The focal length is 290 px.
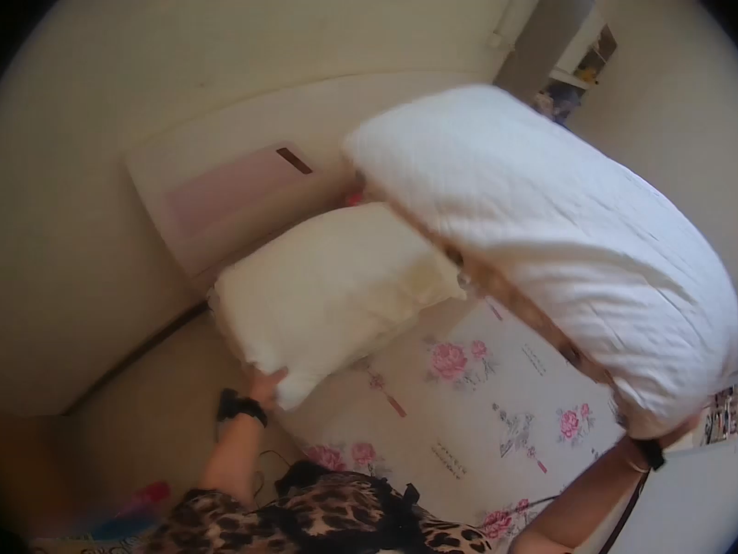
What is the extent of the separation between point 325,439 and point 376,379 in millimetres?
280

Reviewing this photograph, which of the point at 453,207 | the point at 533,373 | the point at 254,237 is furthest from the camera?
the point at 533,373

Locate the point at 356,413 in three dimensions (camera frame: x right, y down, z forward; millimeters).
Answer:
(-46, 468, 901)

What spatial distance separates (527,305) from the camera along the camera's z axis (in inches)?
9.54

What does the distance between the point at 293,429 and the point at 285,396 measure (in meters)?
0.370

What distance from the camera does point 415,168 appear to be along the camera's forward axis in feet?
1.014

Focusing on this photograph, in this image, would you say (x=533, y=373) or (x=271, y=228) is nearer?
(x=271, y=228)

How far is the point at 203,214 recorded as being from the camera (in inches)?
27.73

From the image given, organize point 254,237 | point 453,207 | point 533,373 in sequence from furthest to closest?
point 533,373 > point 254,237 > point 453,207

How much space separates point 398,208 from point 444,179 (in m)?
0.067

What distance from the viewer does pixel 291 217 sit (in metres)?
0.909

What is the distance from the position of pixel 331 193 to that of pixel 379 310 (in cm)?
49.5

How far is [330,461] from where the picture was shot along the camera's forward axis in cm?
79.6

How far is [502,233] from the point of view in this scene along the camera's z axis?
25.1 centimetres

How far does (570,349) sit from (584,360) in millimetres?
18

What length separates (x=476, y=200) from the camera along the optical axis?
27.1 cm

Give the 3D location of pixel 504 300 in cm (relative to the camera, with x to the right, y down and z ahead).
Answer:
(13.9, 2.3, 26.8)

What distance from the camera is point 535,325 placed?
24.1cm

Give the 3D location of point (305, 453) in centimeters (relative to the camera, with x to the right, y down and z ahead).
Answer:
(-22.0, 58.5, 79.8)

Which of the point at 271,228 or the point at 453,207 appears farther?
the point at 271,228

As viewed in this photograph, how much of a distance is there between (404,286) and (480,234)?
1.541 ft

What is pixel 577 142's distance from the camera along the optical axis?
26.7 cm
